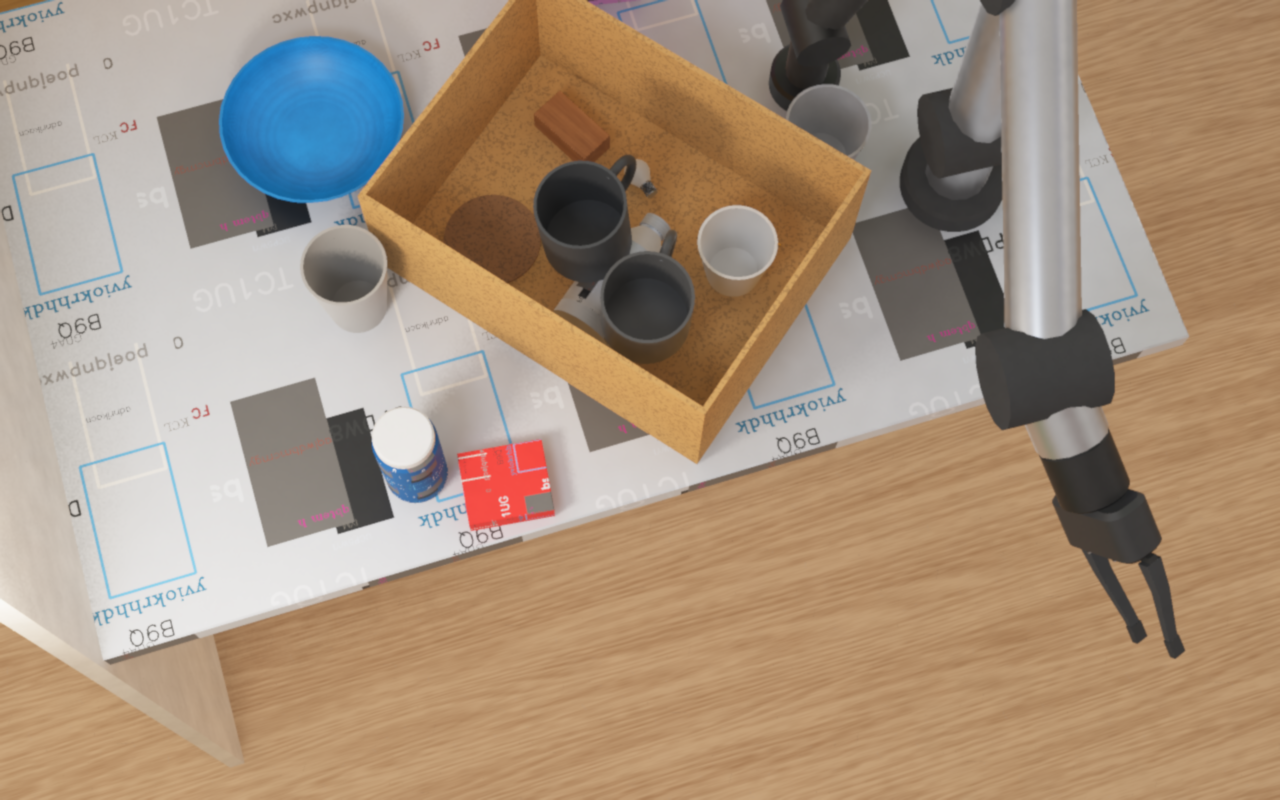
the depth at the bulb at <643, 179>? It's 2.00 m away.
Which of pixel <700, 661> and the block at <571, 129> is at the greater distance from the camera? Pixel <700, 661> is the more distant one.
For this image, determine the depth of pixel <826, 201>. 1.95 m from the camera.
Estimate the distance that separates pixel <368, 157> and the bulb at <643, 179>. About 0.29 m apart.
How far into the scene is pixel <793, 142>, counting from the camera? Close to 1.88 m.
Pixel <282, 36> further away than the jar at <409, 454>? yes
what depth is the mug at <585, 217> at It's about 1.93 m away.
